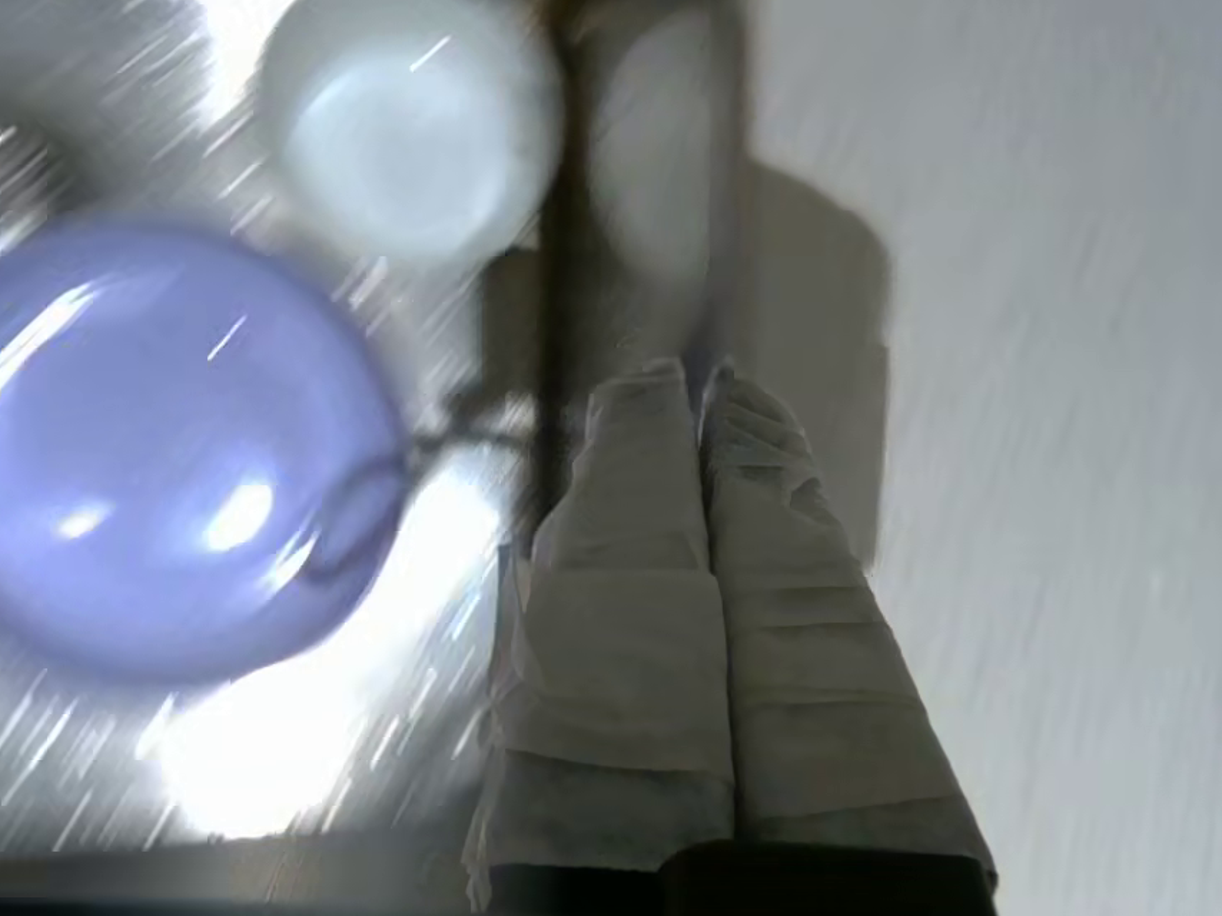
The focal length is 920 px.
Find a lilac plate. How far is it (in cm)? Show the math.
Position in the image: (139, 442)
Edges: (55, 660), (240, 245)
Size in pixels = √((240 - 55)² + (660 - 245)²) = 454 px
Physical size ≈ 19.5 cm
Depth = focal length × physical size / size in pixels = 920 × 19.5 / 454 = 39.5 cm
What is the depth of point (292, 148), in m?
0.378
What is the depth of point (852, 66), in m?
0.226
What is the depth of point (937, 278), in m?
0.235
